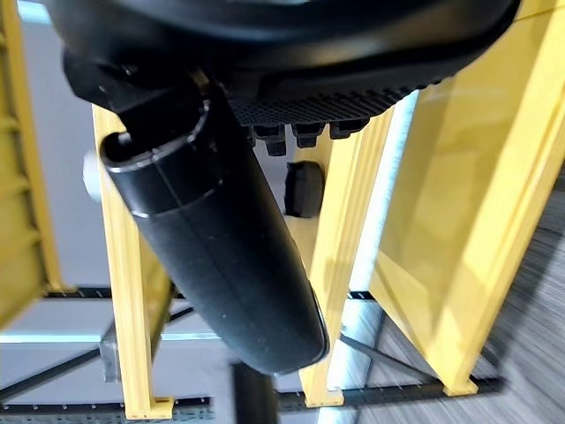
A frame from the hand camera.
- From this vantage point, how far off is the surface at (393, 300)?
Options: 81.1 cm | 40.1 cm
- 81.1 cm
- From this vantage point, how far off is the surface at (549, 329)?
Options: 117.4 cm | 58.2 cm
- 58.2 cm
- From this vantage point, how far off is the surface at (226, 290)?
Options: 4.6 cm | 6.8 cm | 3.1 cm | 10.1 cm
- 6.8 cm
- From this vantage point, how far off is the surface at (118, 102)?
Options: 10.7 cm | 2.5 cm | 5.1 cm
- 5.1 cm
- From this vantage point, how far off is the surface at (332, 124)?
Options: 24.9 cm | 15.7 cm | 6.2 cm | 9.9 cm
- 9.9 cm
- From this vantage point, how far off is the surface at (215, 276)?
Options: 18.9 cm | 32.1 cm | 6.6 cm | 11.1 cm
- 6.6 cm
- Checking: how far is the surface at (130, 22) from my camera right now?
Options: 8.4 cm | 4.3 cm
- 4.3 cm
